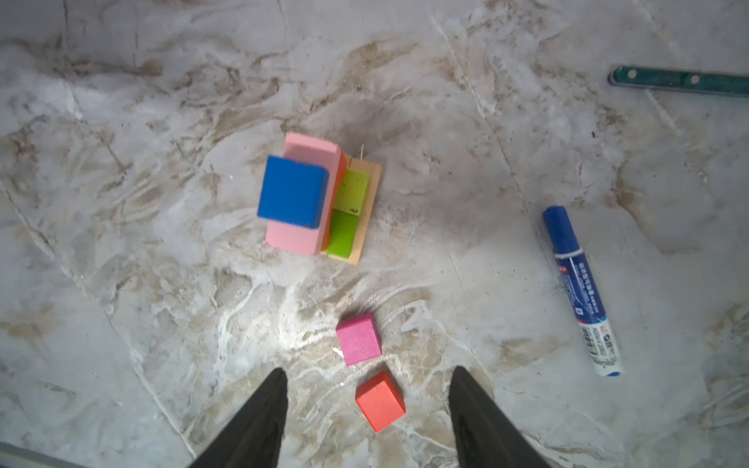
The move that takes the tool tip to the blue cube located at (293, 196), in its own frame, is 36 millimetres to the left, 44 millimetres up and 62 millimetres forward.
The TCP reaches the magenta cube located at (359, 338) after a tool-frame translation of 5 millimetres to the left, 76 millimetres down and 89 millimetres forward.
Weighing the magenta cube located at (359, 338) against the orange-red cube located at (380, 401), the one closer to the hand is the magenta cube.
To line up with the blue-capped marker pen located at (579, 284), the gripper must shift right.
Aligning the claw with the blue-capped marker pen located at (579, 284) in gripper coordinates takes 161 millimetres to the right and 35 millimetres down.
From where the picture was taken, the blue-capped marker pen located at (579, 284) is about 199 millimetres away.
